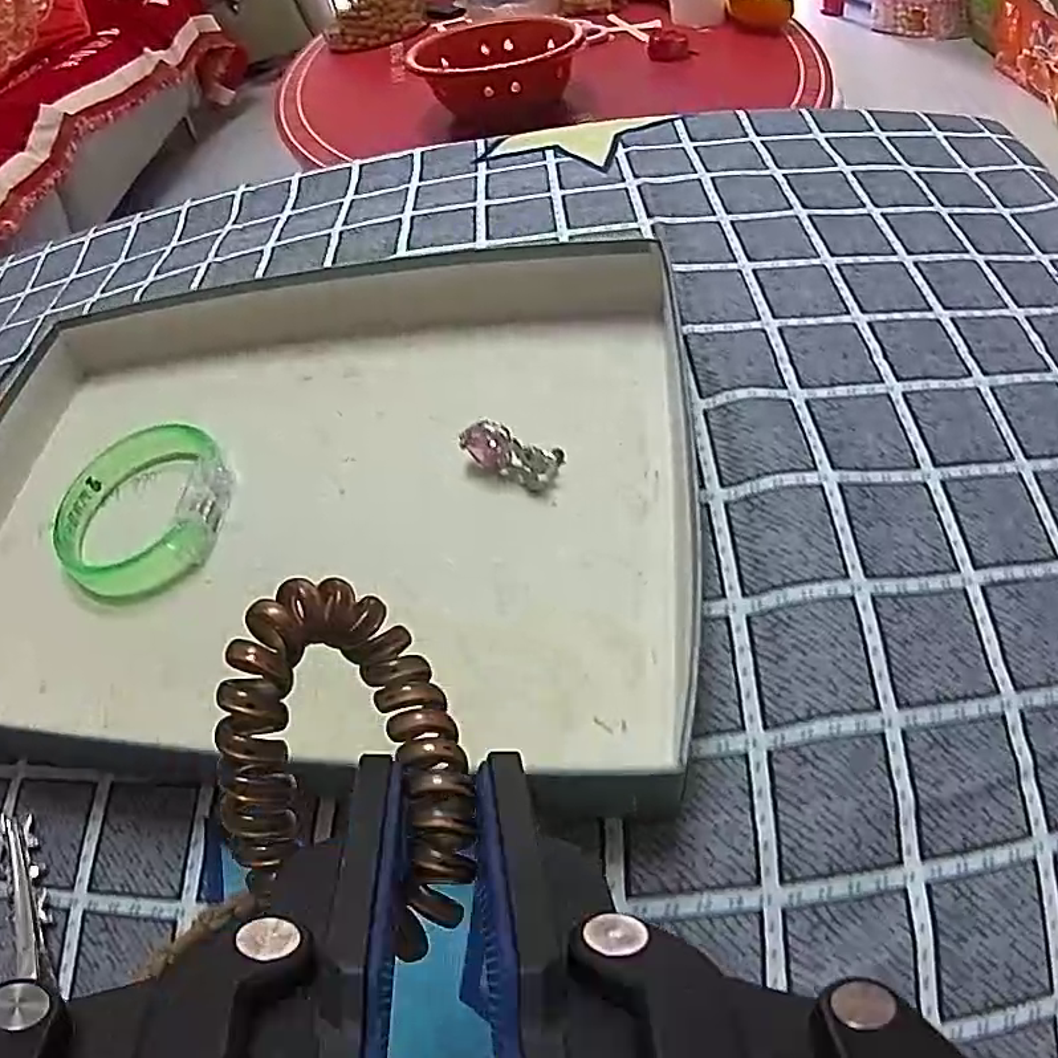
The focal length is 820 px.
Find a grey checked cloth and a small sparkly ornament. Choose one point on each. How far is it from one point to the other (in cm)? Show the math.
Grey checked cloth: at (1046, 739), depth ≈ 17.5 cm
Small sparkly ornament: at (487, 446), depth ≈ 26.5 cm
Offset in the image plane ≈ 17.5 cm
Depth offset = 26.5 - 17.5 = 9.0 cm
Straight-line distance = √(offset in the image plane² + depth offset²) = √(17.5² + 9.0²) = 19.7 cm
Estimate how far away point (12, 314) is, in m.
0.467
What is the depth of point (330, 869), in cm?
8.8
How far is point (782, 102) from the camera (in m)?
0.642
